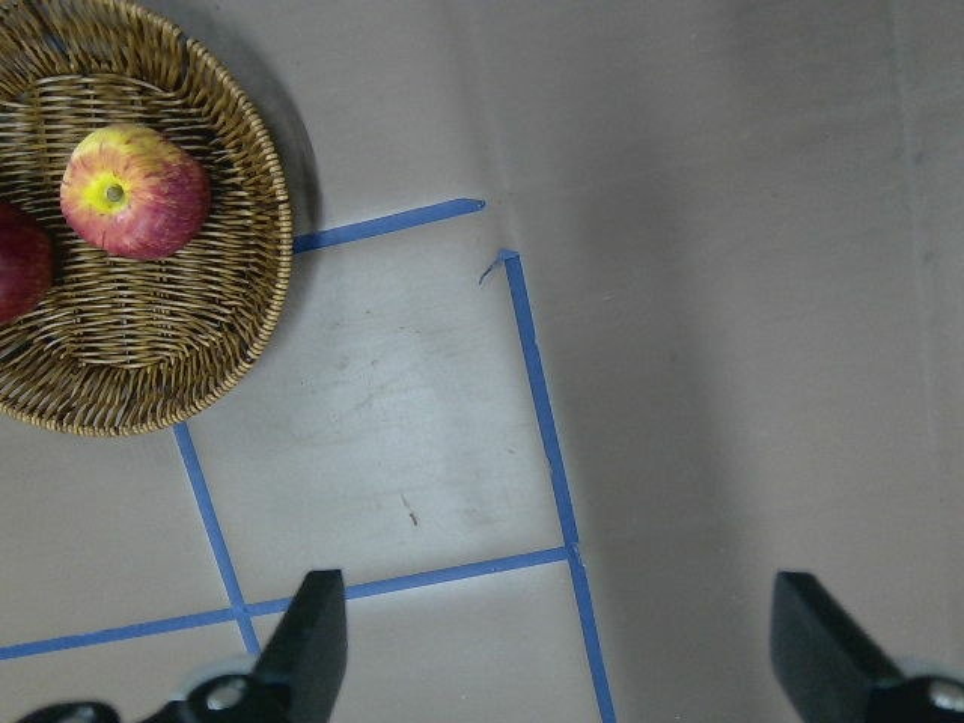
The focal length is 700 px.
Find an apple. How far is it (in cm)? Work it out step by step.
Pixel: (136, 195)
Opposite edges: (105, 251), (163, 136)
Apparent size = √((163 − 105)² + (251 − 136)²) = 129 px
Physical size ≈ 6.8 cm
Depth = focal length × physical size ÷ apparent size = 700 × 6.8 ÷ 129 = 36.9 cm
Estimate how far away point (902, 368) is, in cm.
43.7
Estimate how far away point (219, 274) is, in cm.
42.7
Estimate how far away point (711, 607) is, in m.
0.483
